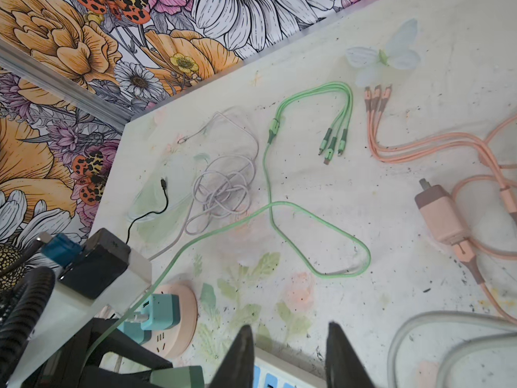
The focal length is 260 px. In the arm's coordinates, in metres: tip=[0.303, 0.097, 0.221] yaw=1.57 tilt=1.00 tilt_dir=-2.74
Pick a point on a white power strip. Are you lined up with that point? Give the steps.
White power strip: at (284, 387)
Spot straight below the gripper: (402, 319)
Offset right in the image: about -0.122 m
Offset up in the image: about -0.062 m
Image right, in the arm's axes = (cos(yaw), sin(yaw)) = (cos(1.57), sin(1.57)) = (0.001, 1.000)
Image up, in the arm's axes = (-sin(yaw), cos(yaw)) = (-1.000, 0.001)
Move = offset right * image right + offset up * image up = -0.122 * (0.001, 1.000) + (-0.062) * (-1.000, 0.001) = (0.062, -0.122) m
Target = tip + move = (0.303, 0.097) + (0.062, -0.122) = (0.365, -0.025) m
Length of the move = sqrt(0.062^2 + (-0.122)^2) = 0.137 m
Lined up (within 0.02 m)? 0.137 >= 0.02, so no
